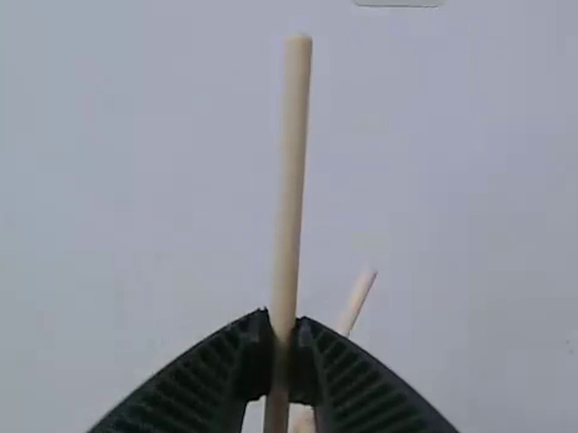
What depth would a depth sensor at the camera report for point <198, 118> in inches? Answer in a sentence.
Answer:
From the viewpoint of this photo, point <198, 118> is 12.9 inches away.
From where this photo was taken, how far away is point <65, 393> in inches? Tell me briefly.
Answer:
Judging by eye, point <65, 393> is 15.3 inches from the camera.
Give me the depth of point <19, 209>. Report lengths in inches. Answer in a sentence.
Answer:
From the viewpoint of this photo, point <19, 209> is 14.1 inches away.
